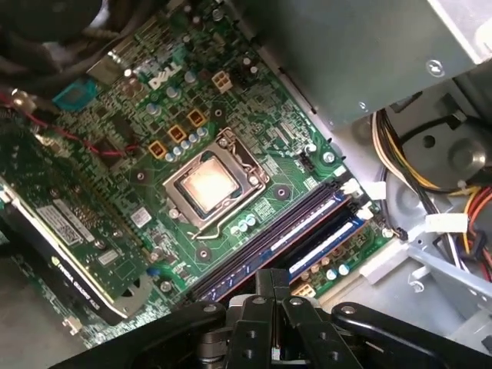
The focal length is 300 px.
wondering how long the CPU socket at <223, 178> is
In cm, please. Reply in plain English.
The maximum extent of the CPU socket at <223, 178> is roughly 7 centimetres.

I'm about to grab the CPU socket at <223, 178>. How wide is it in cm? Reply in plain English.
The real width of the CPU socket at <223, 178> is roughly 5 centimetres.

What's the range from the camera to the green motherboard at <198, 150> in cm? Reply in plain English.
The depth of the green motherboard at <198, 150> is 22 centimetres.

